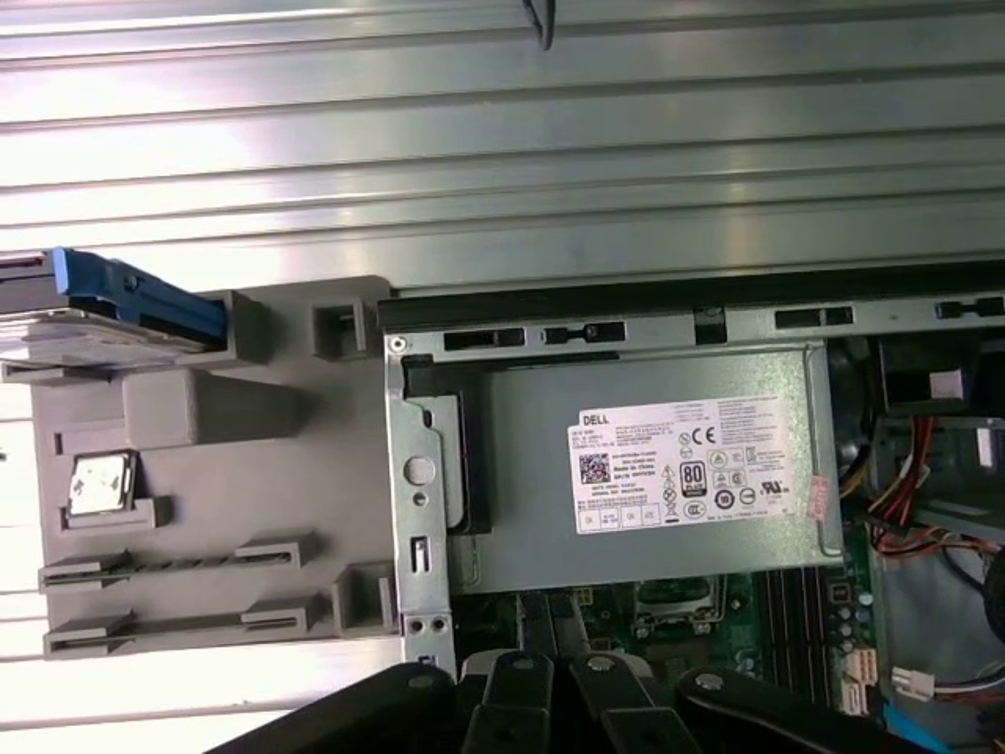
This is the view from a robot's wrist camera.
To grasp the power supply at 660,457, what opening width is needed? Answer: ~7.7 cm
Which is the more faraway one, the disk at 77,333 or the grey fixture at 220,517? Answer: The grey fixture
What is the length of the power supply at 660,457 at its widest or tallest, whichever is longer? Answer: ~12.2 cm
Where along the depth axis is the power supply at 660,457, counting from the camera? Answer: ~21.6 cm
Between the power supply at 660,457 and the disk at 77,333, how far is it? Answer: ~24.0 cm
